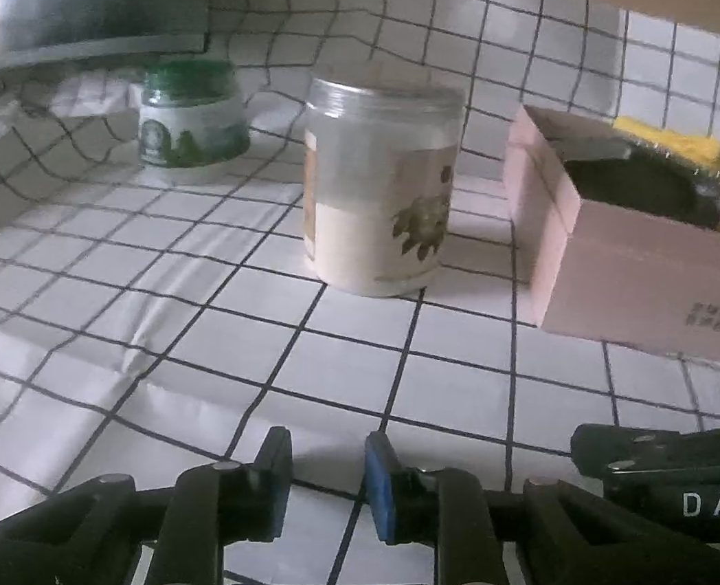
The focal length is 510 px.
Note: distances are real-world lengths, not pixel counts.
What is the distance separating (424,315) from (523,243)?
0.095 metres

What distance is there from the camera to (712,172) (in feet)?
0.732

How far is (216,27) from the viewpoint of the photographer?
1.477 feet

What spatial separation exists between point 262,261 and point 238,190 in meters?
0.100

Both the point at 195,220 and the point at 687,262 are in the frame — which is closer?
the point at 687,262

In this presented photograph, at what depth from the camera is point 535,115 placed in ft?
1.144

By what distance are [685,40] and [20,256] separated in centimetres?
54.5

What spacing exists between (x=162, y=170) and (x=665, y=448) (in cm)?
33.2

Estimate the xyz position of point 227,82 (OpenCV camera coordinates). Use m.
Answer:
(-0.091, -0.148, 0.329)

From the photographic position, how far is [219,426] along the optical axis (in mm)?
172

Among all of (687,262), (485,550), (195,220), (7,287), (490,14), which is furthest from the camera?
(490,14)

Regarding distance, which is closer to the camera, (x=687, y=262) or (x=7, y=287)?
(x=687, y=262)

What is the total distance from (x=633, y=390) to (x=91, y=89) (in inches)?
21.81

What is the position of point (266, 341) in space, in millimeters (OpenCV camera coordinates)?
(-39, 21, 215)

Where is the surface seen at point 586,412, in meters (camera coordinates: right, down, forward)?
(0.093, 0.047, 0.191)

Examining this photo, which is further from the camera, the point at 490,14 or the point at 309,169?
the point at 490,14

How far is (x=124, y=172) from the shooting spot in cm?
36.7

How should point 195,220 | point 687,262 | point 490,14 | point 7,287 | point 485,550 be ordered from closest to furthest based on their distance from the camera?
point 485,550 < point 687,262 < point 7,287 < point 195,220 < point 490,14

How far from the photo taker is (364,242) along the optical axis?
23.0 cm

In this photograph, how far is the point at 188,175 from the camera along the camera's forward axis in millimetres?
336

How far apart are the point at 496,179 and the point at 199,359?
0.292 m

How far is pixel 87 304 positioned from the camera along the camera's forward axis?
225 millimetres

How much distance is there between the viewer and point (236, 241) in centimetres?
28.3
